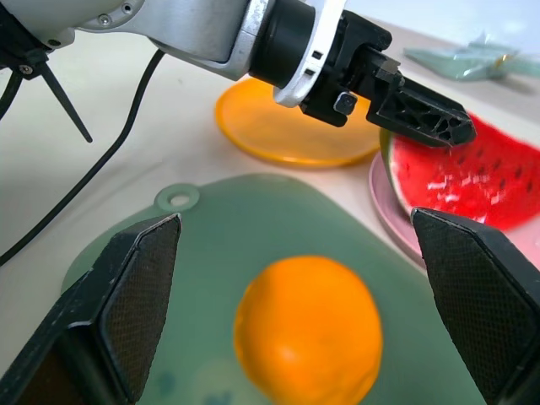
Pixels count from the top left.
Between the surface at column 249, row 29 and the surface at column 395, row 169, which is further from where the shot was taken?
The surface at column 395, row 169.
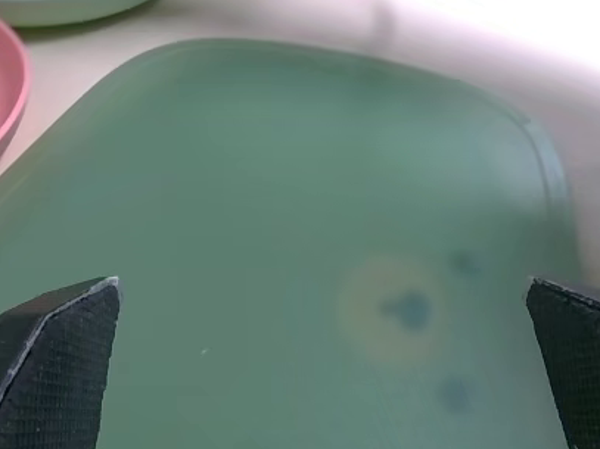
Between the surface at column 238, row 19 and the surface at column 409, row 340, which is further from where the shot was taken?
The surface at column 238, row 19.
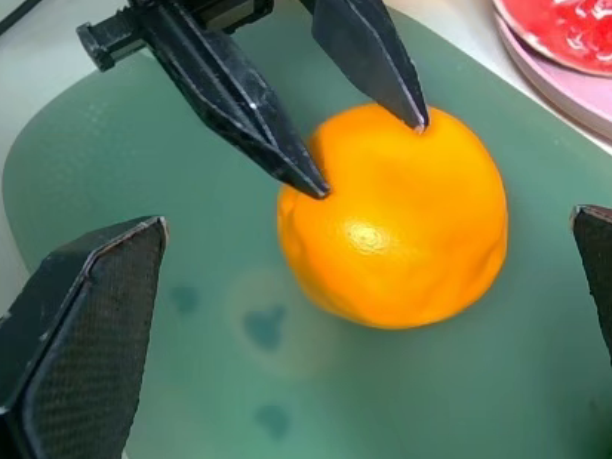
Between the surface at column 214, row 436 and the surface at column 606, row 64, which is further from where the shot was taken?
The surface at column 606, row 64.
